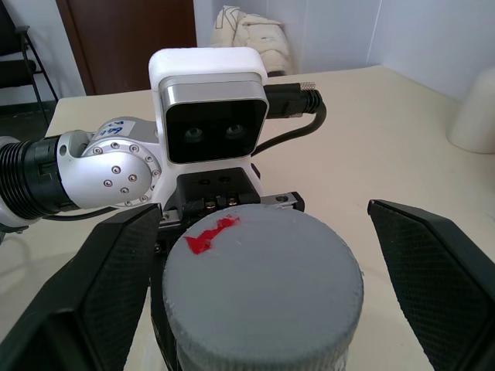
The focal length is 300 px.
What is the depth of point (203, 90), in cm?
12.0
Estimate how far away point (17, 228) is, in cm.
23.2
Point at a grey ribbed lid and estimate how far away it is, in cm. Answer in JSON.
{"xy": [268, 299], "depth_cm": 6.6}
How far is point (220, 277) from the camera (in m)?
0.07
